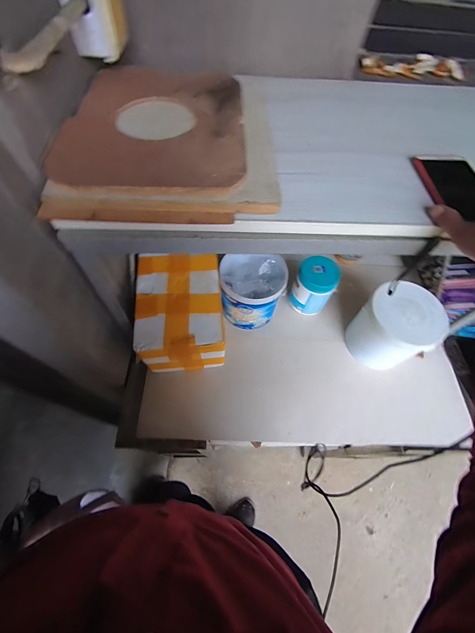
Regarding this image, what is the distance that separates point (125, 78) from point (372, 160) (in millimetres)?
400

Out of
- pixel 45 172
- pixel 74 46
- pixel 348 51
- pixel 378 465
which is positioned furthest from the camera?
pixel 378 465

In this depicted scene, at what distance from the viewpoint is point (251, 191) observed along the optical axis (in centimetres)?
33.7

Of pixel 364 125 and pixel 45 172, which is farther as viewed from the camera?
pixel 364 125

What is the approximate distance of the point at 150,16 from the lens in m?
0.42

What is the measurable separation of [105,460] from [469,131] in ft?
4.30

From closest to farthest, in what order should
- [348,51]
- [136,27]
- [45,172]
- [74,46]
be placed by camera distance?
[45,172] < [74,46] < [136,27] < [348,51]

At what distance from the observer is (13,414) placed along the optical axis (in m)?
0.97

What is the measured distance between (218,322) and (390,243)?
32.5 centimetres

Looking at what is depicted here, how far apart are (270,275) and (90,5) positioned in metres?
0.51

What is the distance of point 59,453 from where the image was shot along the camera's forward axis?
0.95 m

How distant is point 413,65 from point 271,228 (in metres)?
0.57

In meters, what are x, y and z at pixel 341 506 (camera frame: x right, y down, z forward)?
(0.412, 0.753, 1.088)

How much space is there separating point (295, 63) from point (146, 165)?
388 mm

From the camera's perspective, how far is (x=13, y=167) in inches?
11.17

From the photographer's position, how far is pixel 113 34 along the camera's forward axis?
0.37 metres

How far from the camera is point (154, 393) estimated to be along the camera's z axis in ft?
2.04

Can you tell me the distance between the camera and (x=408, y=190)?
1.248ft

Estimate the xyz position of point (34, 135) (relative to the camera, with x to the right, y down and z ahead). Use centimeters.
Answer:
(-23.1, -20.6, 31.3)

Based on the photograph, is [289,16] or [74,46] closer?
[74,46]

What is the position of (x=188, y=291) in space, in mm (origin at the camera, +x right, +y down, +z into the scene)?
(-103, -53, 584)

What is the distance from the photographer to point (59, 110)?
1.223 ft

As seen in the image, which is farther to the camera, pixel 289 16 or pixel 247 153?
pixel 289 16
